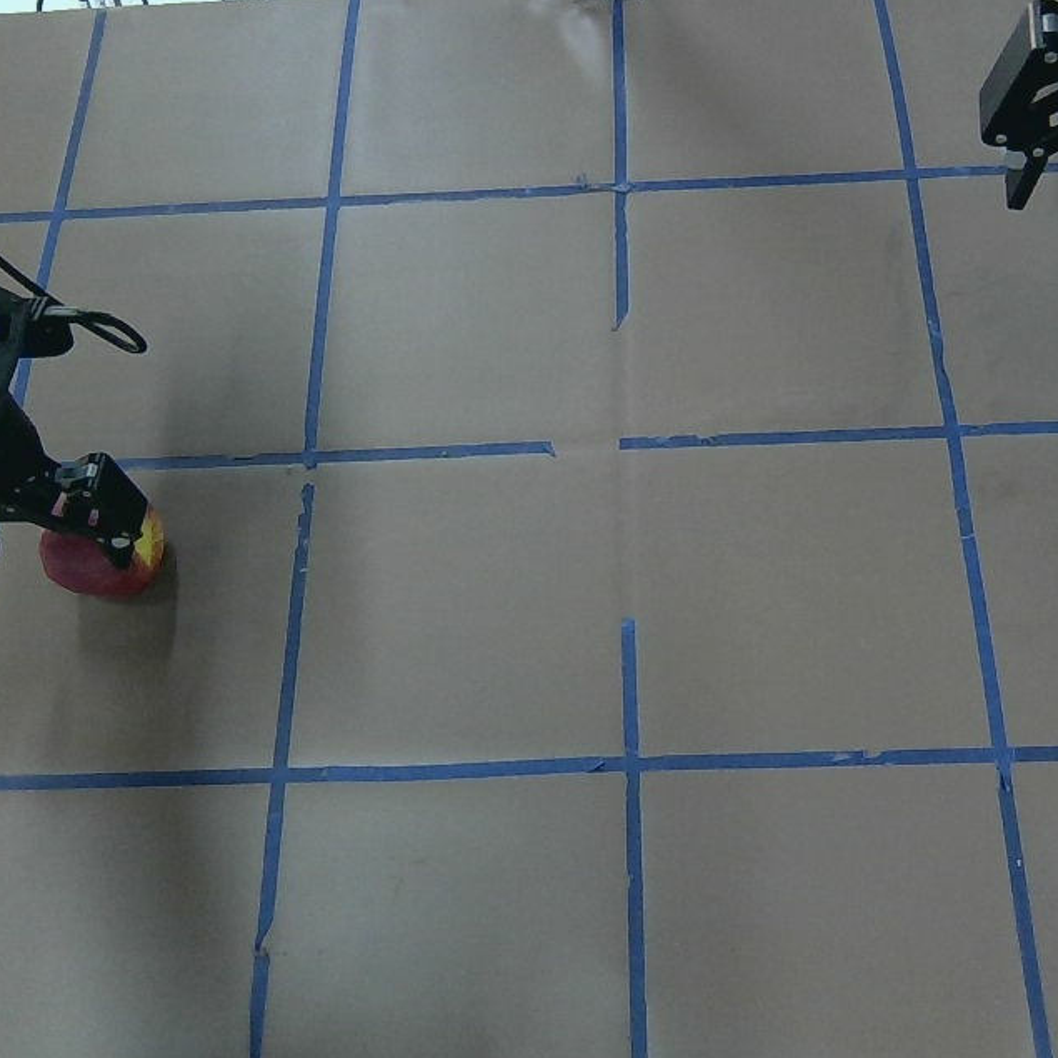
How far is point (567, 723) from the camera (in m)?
0.798
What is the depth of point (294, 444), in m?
0.901
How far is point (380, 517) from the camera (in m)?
0.869
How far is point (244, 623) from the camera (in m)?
0.838
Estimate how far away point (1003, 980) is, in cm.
71.7
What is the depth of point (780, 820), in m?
0.765
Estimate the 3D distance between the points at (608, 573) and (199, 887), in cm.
34.5
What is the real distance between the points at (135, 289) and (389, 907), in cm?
54.4
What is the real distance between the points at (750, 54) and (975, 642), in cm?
55.3
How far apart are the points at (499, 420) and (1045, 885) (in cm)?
49.7
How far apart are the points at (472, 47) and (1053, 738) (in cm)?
75.1
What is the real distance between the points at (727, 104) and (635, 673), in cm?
50.7
